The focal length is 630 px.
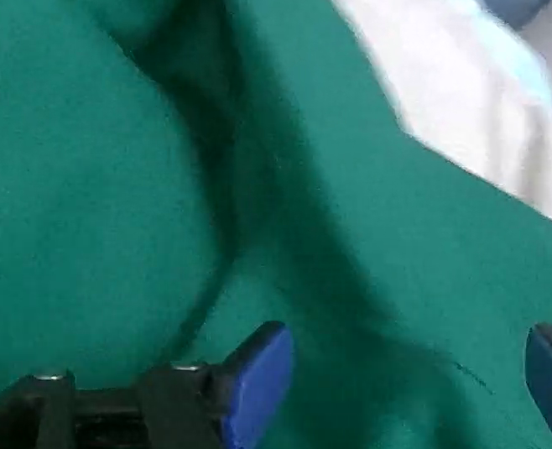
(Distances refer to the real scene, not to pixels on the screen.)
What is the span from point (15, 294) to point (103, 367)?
0.04 m

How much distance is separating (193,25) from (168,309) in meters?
0.12

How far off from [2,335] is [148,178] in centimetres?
8.6

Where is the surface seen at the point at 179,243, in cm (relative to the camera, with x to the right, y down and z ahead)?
(-3.5, 0.7, 22.9)

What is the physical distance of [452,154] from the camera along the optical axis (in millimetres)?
388

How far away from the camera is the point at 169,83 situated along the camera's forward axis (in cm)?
26.3

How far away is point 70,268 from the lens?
19.7 cm

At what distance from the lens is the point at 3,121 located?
7.58 inches

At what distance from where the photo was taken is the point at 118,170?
224 millimetres

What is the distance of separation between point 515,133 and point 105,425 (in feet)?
1.38

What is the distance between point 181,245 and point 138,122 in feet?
0.17

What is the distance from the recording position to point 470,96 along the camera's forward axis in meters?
0.43

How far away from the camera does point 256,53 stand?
8.34 inches

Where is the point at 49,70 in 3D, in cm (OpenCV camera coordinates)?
(-8.3, -5.3, 20.9)

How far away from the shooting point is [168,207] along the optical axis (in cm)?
23.2

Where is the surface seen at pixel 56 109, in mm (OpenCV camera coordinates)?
(-78, -39, 210)

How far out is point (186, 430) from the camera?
8.6 centimetres
